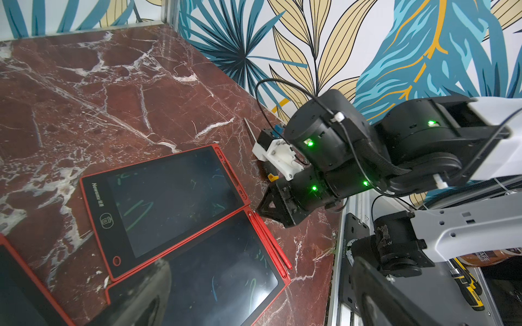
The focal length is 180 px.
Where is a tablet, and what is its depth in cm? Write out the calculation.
Location: (155, 201)
Edge pixels: (140, 162), (182, 243)
Span in pixels = √((182 - 140)² + (243 - 162)²) = 91 px
Actual span ≈ 14.2 cm
Distance = focal length × actual span / span in pixels = 180 × 14.2 / 91 = 28.1 cm
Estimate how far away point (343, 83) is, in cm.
50.7
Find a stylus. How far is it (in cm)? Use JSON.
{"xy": [278, 248], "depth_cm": 34.0}
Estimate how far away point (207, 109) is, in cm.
44.6
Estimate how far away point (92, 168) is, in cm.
27.3
